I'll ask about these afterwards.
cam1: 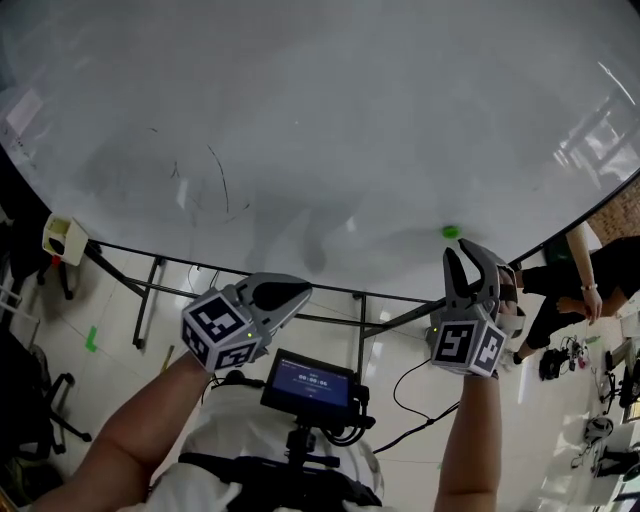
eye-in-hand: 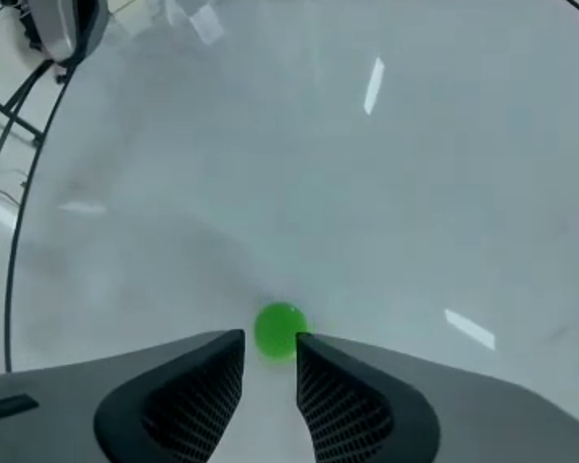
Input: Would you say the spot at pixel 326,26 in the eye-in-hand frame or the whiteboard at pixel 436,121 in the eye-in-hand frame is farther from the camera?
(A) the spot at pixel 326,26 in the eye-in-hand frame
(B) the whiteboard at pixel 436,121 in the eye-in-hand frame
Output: A
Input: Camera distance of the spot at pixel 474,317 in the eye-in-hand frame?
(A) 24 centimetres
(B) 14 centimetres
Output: B
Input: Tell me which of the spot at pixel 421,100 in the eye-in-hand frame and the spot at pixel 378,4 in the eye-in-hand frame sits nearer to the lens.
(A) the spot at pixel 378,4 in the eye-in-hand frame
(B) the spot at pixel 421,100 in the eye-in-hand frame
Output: B
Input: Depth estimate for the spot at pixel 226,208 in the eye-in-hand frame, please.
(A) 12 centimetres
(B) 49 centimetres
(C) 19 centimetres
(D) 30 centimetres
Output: C
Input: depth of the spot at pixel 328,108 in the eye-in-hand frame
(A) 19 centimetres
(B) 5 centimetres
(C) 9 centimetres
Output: A
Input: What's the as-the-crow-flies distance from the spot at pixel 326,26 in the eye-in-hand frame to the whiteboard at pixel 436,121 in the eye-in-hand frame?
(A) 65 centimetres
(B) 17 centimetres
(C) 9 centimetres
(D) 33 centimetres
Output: B
